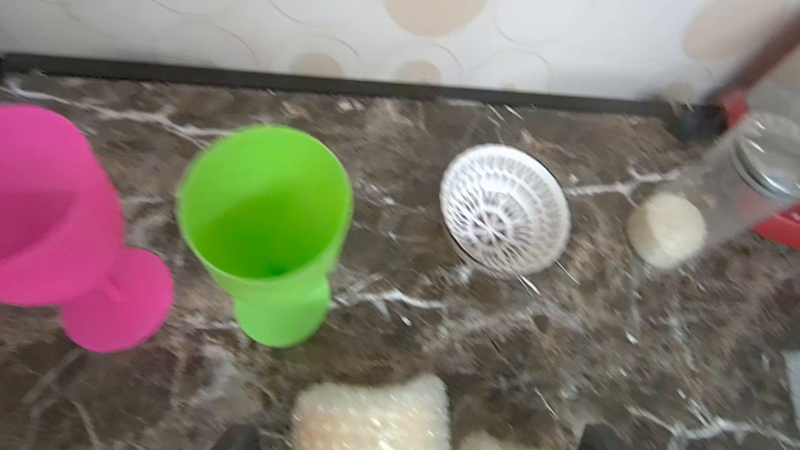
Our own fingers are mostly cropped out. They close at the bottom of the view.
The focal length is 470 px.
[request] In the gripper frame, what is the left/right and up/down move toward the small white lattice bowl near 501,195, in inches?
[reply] right by 3.1 inches, then down by 4.6 inches
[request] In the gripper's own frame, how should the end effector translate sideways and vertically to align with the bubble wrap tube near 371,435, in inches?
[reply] left by 1.0 inches, then down by 5.9 inches
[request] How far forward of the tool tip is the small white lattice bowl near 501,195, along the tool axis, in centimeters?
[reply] around 32.3 centimeters
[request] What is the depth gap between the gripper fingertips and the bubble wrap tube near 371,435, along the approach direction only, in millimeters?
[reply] around 113 millimeters
